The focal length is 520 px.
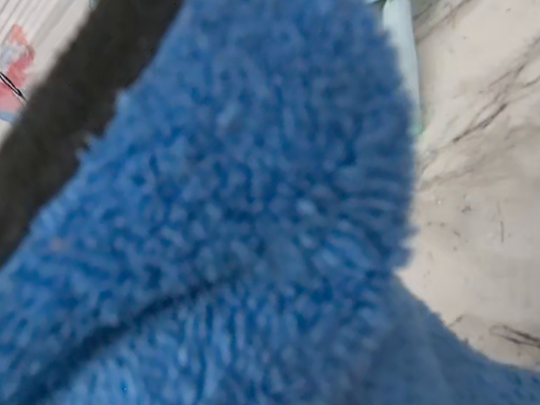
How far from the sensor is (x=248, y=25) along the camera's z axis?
0.169ft

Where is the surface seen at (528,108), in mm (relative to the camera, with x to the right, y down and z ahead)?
(124, -46, 301)

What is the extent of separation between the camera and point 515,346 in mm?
245

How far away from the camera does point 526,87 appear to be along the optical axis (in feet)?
1.012

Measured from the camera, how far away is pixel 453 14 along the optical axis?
1.239 feet

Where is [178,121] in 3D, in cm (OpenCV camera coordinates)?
(-0.9, -0.7, 5.0)

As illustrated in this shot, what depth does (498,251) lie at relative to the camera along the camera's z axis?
27.1 centimetres

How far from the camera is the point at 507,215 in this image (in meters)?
0.277

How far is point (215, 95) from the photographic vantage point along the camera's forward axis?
51 millimetres

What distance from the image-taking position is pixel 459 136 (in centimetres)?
32.1

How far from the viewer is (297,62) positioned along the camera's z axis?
5.3cm

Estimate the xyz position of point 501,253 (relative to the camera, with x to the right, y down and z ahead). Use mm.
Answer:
(100, 21, 270)
